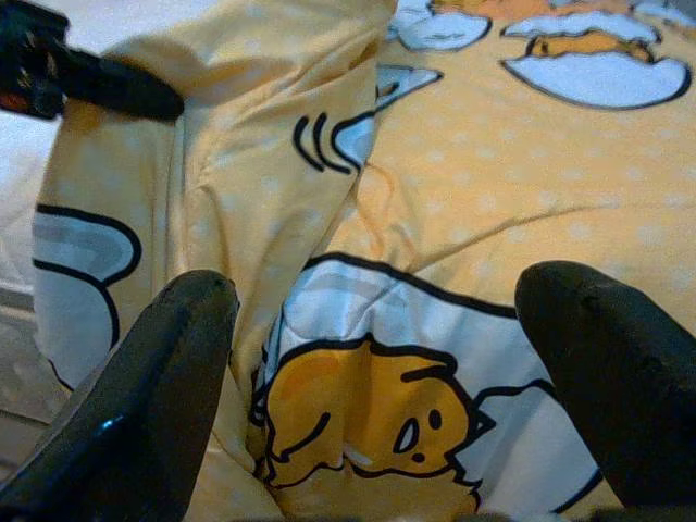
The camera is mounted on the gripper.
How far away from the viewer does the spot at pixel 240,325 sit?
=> Approx. 27.5 centimetres.
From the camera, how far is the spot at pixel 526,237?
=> Approx. 23.9 centimetres.
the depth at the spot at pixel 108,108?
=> Approx. 26.1 centimetres.
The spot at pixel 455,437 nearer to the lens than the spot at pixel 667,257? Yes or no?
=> No.
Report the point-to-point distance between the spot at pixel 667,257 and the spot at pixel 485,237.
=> Approx. 9.0 centimetres.
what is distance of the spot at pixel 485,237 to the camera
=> Approx. 24.6 centimetres.
